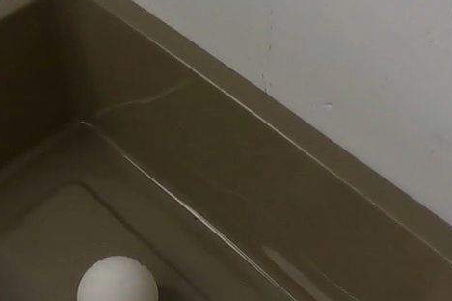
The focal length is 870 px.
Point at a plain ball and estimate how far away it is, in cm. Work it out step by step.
Location: (116, 295)
Endpoints: (77, 297), (157, 297)
Apparent span = 157 − 77 = 80 px
Real span ≈ 3.9 cm
Distance from the camera = focal length × real span / apparent span = 870 × 3.9 / 80 = 42.4 cm
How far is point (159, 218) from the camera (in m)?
0.492
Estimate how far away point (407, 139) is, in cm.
37.1
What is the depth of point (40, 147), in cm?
52.8
